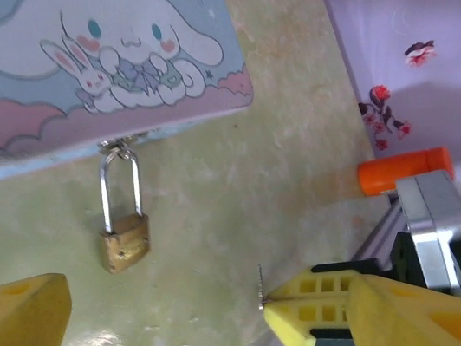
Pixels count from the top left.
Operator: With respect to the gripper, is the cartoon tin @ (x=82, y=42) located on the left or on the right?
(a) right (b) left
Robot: (b)
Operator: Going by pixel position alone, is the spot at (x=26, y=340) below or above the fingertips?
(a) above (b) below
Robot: (b)
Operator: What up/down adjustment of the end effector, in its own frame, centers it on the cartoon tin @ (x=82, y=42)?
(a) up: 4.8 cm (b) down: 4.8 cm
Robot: (a)
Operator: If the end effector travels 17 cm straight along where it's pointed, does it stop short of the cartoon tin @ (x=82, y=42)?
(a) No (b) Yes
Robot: (a)
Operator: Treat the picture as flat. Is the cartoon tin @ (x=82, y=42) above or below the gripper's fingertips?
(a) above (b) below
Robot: (a)
